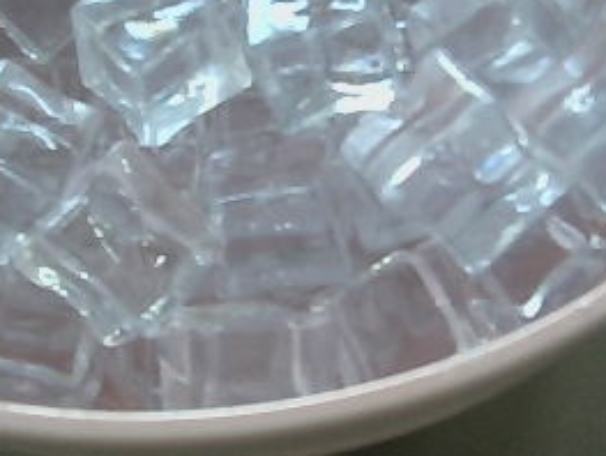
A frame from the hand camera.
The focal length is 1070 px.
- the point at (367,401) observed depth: 11.7 cm
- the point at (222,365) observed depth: 16.7 cm
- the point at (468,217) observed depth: 16.3 cm
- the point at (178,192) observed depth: 18.1 cm
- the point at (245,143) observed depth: 18.6 cm
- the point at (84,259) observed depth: 17.4 cm
